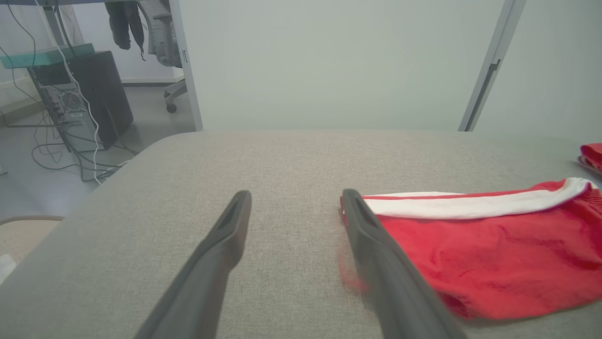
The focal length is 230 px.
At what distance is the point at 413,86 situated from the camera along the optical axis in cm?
79.9

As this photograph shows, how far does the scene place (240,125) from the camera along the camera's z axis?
34.56 inches

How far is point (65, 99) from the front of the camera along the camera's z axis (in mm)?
960

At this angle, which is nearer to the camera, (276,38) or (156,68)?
(276,38)

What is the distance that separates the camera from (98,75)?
3.592ft

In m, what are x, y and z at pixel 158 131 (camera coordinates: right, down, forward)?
(-1.102, -0.367, 1.730)

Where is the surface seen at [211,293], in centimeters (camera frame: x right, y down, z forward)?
(-2.5, 3.1, 6.3)

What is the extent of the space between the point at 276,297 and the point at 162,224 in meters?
0.168

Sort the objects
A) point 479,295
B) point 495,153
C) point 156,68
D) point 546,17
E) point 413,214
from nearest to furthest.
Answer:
1. point 479,295
2. point 413,214
3. point 495,153
4. point 546,17
5. point 156,68

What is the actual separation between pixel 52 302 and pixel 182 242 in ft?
0.407

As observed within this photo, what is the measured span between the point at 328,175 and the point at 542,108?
1.032 metres

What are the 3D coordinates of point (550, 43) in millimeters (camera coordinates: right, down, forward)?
(826, -457, 721)

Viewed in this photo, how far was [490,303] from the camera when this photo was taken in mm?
192

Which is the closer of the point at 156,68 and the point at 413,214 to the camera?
the point at 413,214

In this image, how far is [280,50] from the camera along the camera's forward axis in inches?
28.78

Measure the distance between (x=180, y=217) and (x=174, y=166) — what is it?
0.141 metres

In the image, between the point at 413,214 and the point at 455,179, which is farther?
the point at 455,179

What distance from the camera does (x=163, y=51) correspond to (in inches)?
76.09

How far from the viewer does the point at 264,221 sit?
0.905ft

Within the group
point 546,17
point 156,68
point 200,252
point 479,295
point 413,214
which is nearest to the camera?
point 200,252

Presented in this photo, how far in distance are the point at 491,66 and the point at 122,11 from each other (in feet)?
8.466

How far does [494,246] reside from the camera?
224 mm

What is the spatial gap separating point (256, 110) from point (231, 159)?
1.626ft
